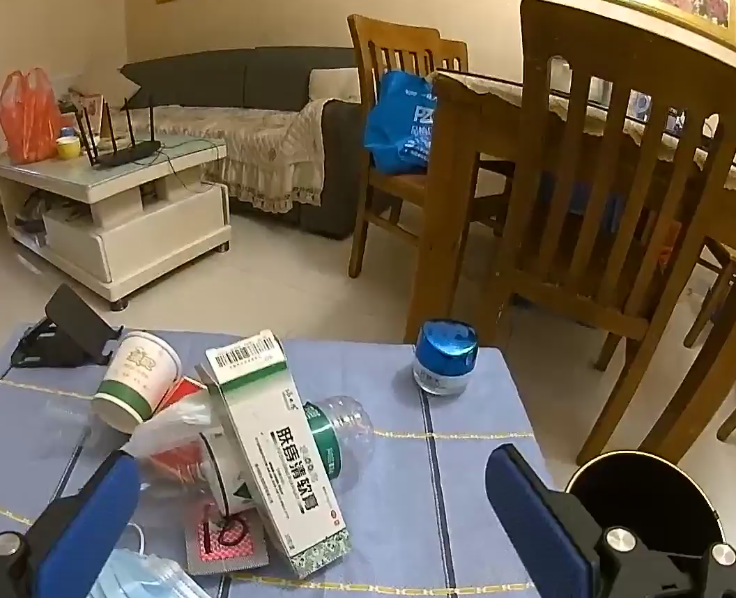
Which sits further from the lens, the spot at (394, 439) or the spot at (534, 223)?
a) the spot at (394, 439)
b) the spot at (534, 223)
b)
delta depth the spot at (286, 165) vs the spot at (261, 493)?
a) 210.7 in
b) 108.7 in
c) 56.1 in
c)
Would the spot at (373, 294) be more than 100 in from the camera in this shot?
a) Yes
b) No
b)
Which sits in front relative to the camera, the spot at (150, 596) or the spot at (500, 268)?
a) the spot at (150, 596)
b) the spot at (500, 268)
a)
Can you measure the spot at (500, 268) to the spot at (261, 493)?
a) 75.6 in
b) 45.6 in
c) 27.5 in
c)
